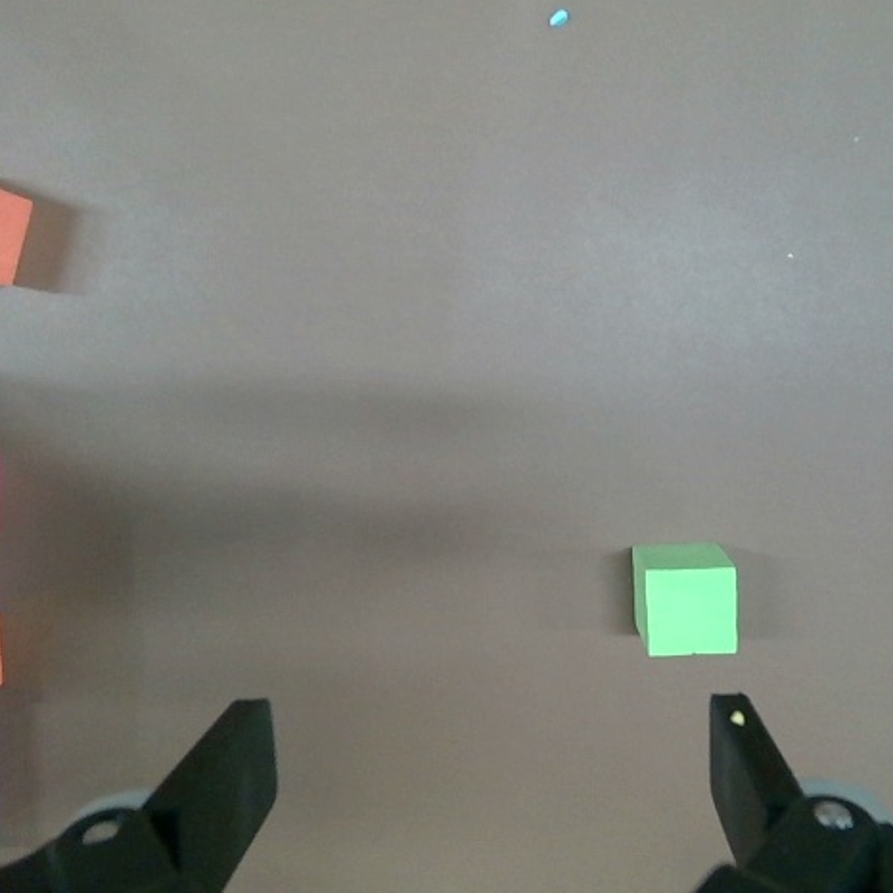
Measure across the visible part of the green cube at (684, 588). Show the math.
Actual size ≈ 7.4 cm
Edge pixels: (683, 545), (688, 655)
Size in pixels = √((688 − 683)² + (655 − 545)²) = 110 px
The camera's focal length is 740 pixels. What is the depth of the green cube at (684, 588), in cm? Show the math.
Distance from the camera = focal length × actual size / size in pixels = 740 × 7.4 / 110 = 49.8 cm
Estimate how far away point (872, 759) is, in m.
0.560
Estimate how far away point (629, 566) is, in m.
0.543
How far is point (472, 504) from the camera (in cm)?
53.9
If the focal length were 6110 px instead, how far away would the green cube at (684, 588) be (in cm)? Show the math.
Distance from the camera = focal length × actual size / size in pixels = 6110 × 7.4 / 110 = 411.0 cm
